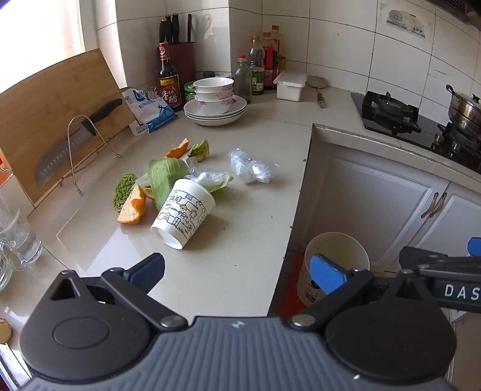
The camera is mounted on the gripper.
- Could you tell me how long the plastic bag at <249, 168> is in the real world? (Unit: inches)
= 3.4
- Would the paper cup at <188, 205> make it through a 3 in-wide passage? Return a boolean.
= True
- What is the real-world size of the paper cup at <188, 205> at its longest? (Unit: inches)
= 3.7
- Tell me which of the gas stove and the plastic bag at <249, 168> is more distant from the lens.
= gas stove
